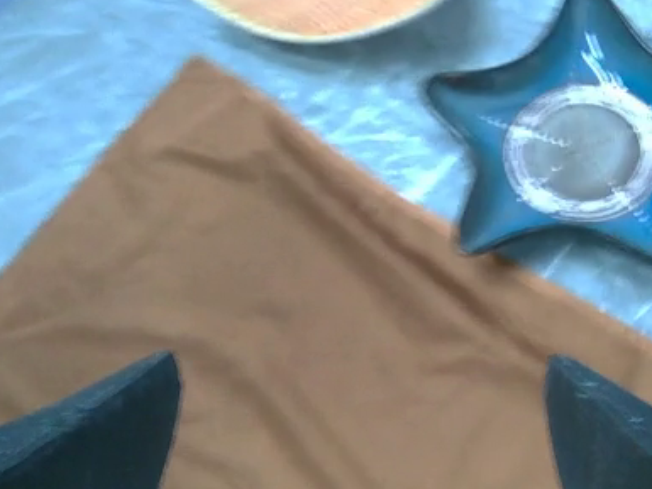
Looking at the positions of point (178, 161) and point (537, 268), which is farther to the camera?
point (178, 161)

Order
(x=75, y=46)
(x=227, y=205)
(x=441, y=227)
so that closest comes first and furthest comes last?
(x=441, y=227), (x=227, y=205), (x=75, y=46)

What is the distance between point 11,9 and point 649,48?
0.61m

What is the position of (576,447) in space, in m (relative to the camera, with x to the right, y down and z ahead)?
(0.044, 0.036, 0.112)

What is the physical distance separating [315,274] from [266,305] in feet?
0.14

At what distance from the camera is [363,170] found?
1.676 ft

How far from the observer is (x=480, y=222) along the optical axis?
0.43m

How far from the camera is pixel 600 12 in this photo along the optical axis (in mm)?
459

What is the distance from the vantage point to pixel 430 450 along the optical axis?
0.42 metres

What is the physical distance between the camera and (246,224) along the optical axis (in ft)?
1.72

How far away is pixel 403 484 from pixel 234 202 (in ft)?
0.83

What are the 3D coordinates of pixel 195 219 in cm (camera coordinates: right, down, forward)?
(-10.2, -1.9, 54.0)

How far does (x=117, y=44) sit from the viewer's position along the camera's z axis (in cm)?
64.2

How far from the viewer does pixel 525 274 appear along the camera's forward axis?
17.35 inches

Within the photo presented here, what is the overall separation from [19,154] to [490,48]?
424mm

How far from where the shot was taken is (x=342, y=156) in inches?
20.51

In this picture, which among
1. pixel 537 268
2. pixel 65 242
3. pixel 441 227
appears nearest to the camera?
pixel 537 268

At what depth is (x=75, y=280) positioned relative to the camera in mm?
555

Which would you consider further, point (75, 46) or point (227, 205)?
point (75, 46)

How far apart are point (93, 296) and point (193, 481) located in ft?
0.57

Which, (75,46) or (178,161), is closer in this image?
(178,161)

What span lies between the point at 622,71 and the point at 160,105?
1.235ft

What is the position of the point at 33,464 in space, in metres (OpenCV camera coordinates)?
(-0.038, 0.029, 0.088)
